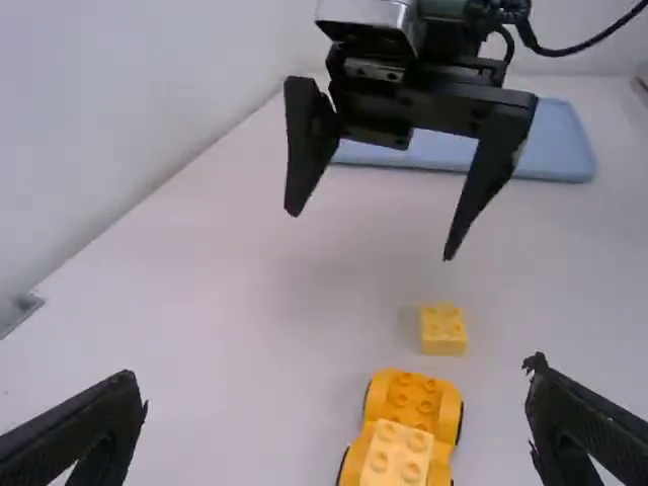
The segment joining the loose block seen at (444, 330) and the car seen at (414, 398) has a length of 6.6 cm.
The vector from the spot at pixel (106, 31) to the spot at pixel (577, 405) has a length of 56.8 cm.
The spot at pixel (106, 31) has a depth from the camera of 45.7 cm.
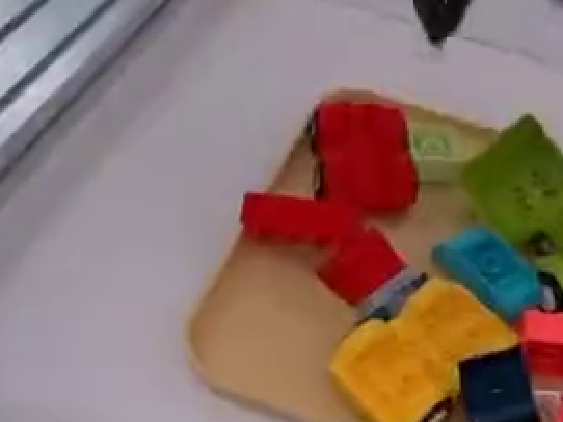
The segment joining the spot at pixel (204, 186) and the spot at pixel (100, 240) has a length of 7.6 cm.
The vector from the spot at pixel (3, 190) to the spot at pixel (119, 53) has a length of 14.8 cm.
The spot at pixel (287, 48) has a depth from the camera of 63.7 cm.
